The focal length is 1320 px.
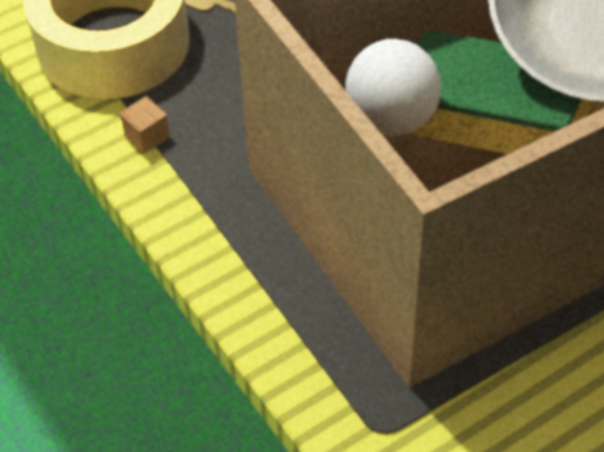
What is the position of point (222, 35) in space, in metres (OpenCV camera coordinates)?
(-0.058, -0.141, 0.979)

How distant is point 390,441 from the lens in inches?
30.50

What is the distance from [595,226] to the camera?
0.770 metres

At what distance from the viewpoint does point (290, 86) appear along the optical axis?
0.755 meters

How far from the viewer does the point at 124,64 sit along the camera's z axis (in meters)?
0.919

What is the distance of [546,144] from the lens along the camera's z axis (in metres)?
0.684

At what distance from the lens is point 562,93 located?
767mm

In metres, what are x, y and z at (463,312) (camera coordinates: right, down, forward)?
(0.093, 0.050, 0.759)

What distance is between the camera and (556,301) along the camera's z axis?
0.816 metres

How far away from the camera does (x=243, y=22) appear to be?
0.781 metres

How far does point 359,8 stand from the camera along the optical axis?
2.708ft

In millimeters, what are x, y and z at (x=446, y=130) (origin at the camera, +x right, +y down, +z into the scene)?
(87, -58, 798)
